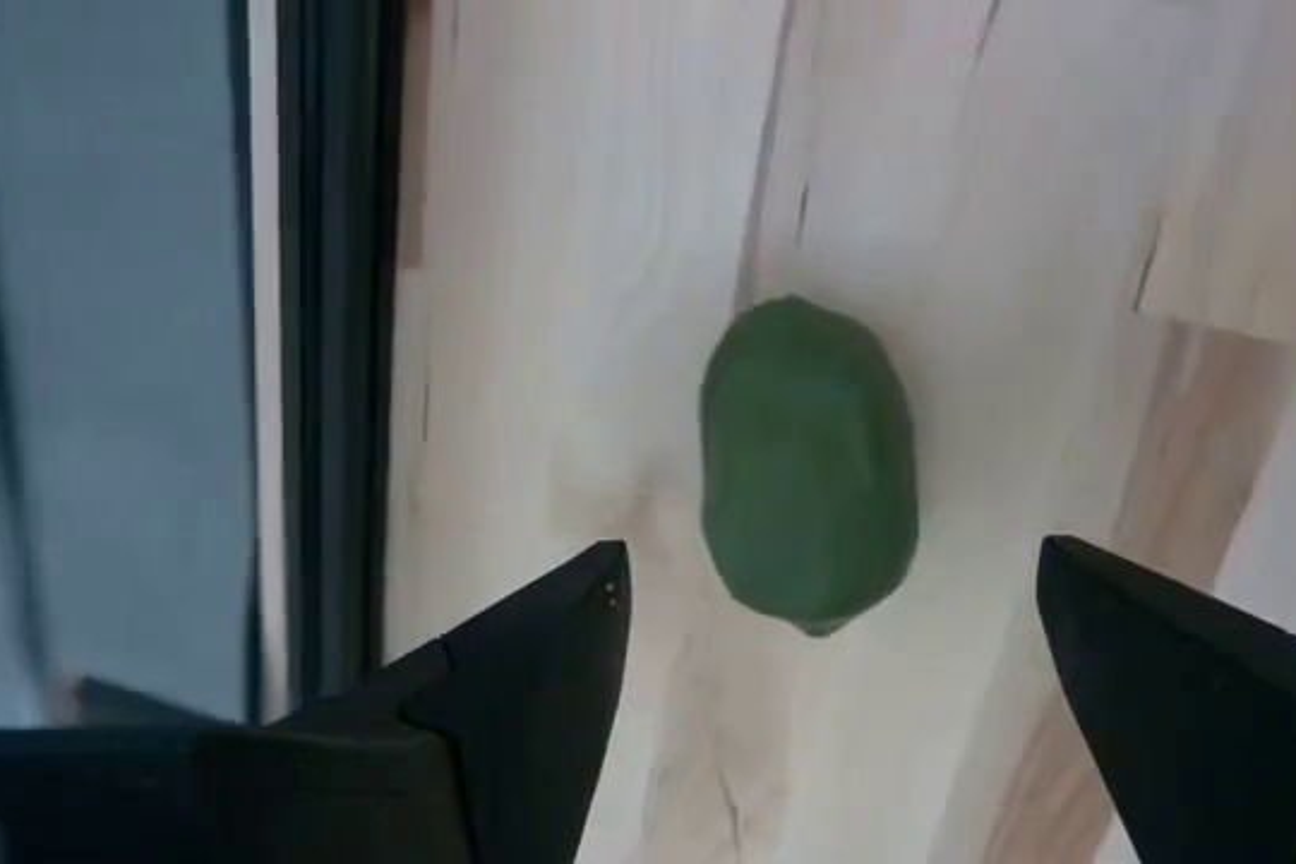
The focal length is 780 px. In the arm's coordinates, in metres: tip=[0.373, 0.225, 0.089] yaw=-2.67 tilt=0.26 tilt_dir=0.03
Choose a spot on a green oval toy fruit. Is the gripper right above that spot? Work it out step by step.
Green oval toy fruit: pixel (807, 464)
Where the gripper would land: (871, 478)
Gap right in the picture: about -0.013 m
Gap up in the picture: about 0.003 m
Picture right, in the arm's axes = (cos(yaw), sin(yaw)) = (cos(-2.67), sin(-2.67)) = (-0.891, -0.454)
Picture up, in the arm's axes = (-sin(yaw), cos(yaw)) = (0.454, -0.891)
Move = gap right * picture right + gap up * picture up = -0.013 * (-0.891, -0.454) + 0.003 * (0.454, -0.891) = (0.013, 0.003) m
Goal = tip + move = (0.373, 0.225) + (0.013, 0.003) = (0.386, 0.228) m
Distance to move = sqrt(0.013^2 + 0.003^2) = 0.013 m
Lined up (within 0.02 m)? 0.013 < 0.02, so yes
